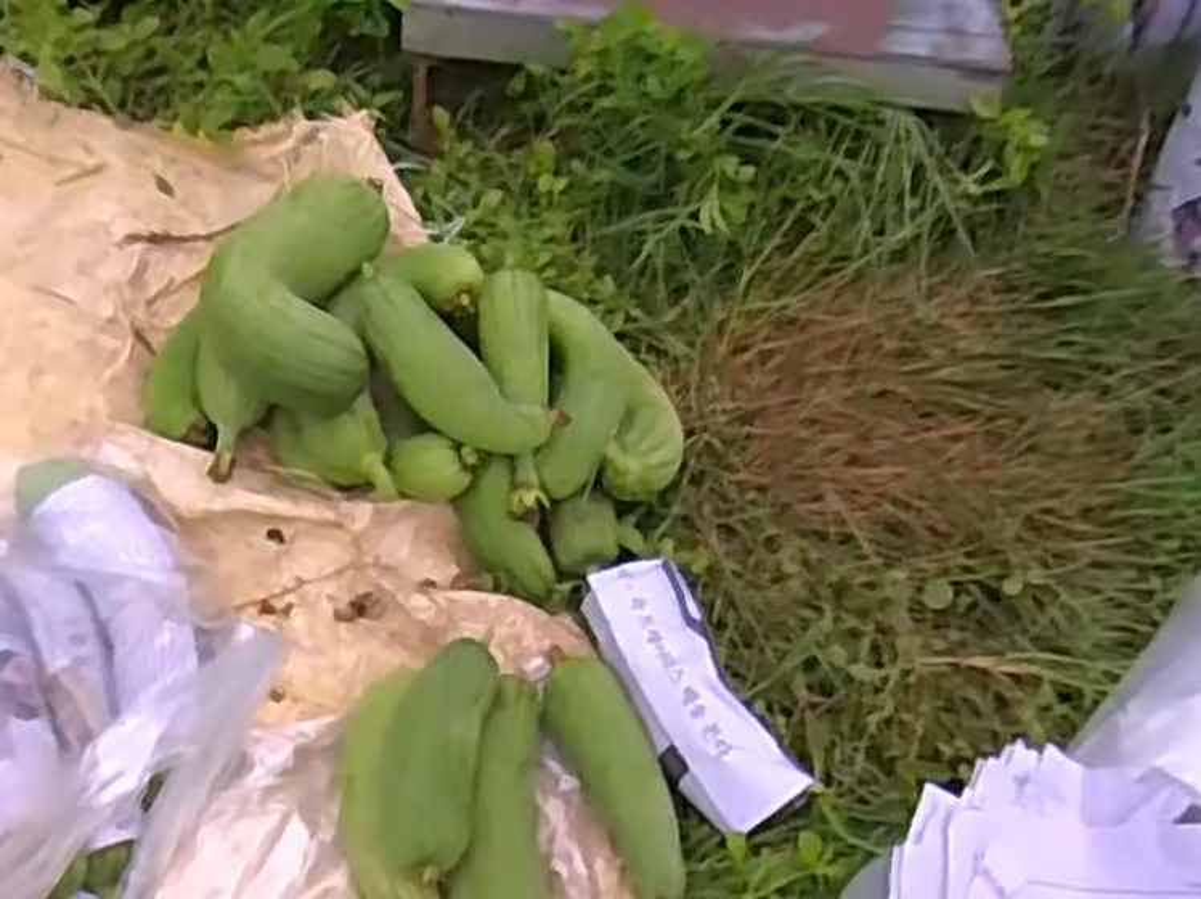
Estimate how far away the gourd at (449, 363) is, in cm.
78.1
